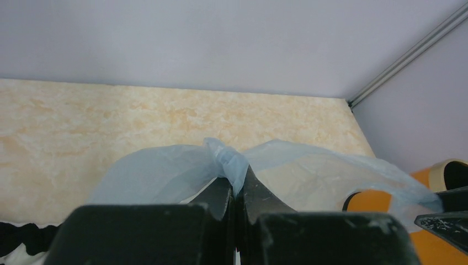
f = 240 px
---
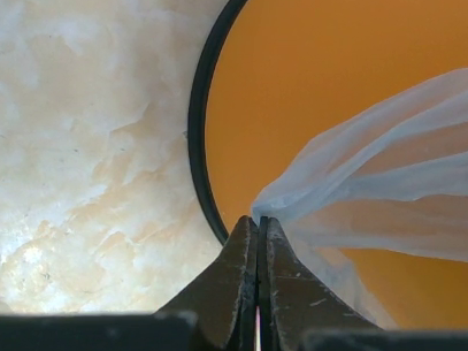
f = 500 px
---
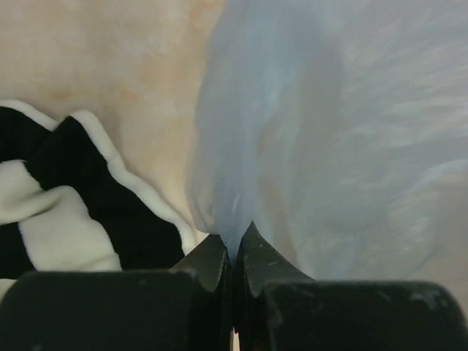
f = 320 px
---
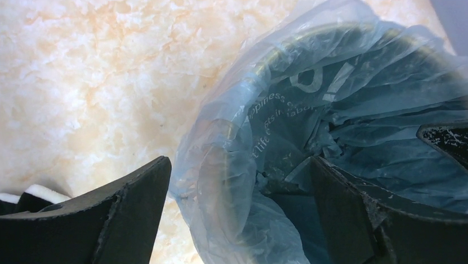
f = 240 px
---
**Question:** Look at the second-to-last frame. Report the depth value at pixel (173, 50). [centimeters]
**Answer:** Approx. 30.9 cm.

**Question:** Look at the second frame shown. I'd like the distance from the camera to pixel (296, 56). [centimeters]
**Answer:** Approx. 21.5 cm.

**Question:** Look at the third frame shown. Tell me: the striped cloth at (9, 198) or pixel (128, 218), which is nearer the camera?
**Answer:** The striped cloth at (9, 198).

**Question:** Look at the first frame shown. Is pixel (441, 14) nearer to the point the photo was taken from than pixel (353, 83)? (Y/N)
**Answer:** Y.

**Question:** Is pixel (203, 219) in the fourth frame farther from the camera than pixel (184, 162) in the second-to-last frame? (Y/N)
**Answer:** N.

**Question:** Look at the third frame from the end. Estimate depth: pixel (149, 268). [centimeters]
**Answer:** Approx. 28.1 cm.

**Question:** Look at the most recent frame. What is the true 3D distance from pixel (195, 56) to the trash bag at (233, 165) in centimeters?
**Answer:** Approx. 33.2 cm.

